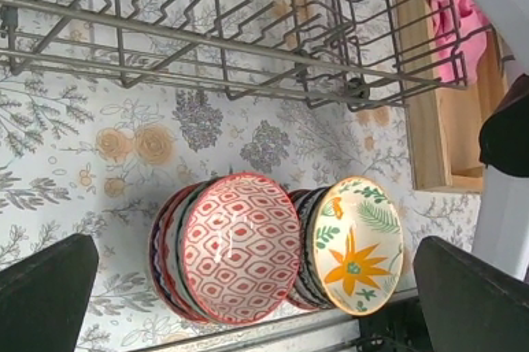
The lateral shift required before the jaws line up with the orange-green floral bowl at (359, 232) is 0.10 metres right.
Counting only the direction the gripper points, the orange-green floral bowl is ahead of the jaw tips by 0.21 metres.
